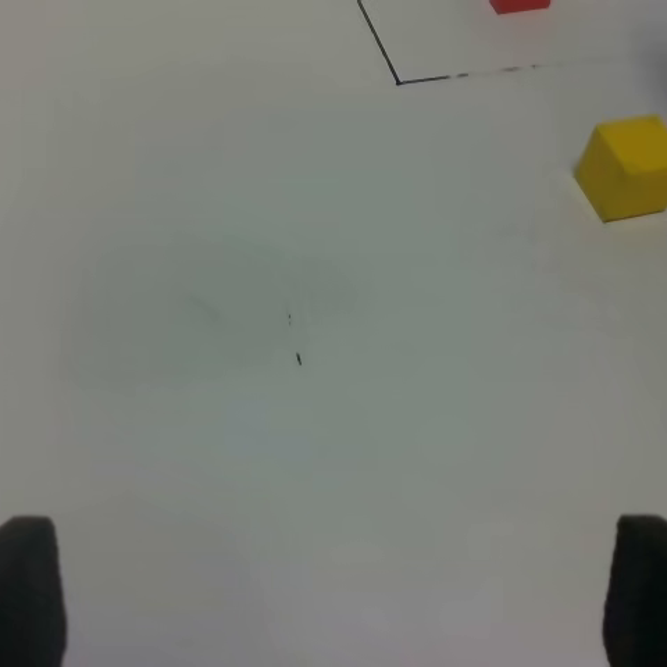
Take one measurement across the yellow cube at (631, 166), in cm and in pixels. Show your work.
Physical size: about 5.2 cm
Opposite edges: (623, 120), (641, 215)
Size in the image = sqrt((641 - 623)^2 + (215 - 120)^2) = 97 px
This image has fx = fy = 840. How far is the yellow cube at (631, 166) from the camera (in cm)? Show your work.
Distance from the camera = focal length * physical size / size in the image = 840 * 5.2 / 97 = 45.0 cm
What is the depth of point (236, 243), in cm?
44.9
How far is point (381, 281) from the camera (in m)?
0.440
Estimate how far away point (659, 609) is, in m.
0.107
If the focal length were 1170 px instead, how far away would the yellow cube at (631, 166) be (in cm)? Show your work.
Distance from the camera = focal length * physical size / size in the image = 1170 * 5.2 / 97 = 62.7 cm
